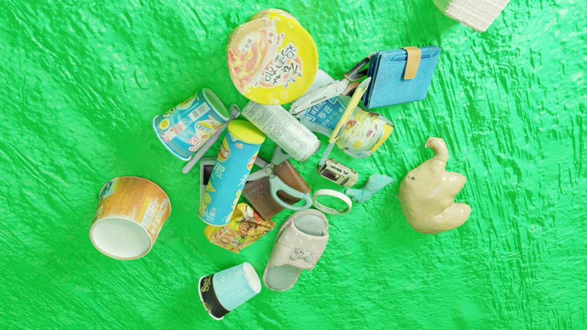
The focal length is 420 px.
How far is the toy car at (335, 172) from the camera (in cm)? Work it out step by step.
Opposite edges: (319, 165), (354, 184)
True size across the view ≈ 8.2 cm
Apparent size = √((354 - 319)² + (184 - 165)²) = 40 px
Distance from the camera = focal length × true size / apparent size = 420 × 8.2 / 40 = 86.1 cm
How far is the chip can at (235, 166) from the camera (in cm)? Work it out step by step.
Opposite edges: (250, 122), (207, 224)
True size across the view ≈ 21.2 cm
Apparent size = √((250 - 207)² + (224 - 122)²) = 111 px
Distance from the camera = focal length × true size / apparent size = 420 × 21.2 / 111 = 80.2 cm
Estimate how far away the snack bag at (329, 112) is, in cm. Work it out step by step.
Opposite edges: (308, 91), (380, 146)
True size across the view ≈ 17.0 cm
Apparent size = √((380 - 308)² + (146 - 91)²) = 91 px
Distance from the camera = focal length × true size / apparent size = 420 × 17.0 / 91 = 78.5 cm
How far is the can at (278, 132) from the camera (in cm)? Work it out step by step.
Opposite edges: (250, 100), (313, 154)
True size across the view ≈ 15.0 cm
Apparent size = √((313 - 250)² + (154 - 100)²) = 83 px
Distance from the camera = focal length × true size / apparent size = 420 × 15.0 / 83 = 75.9 cm
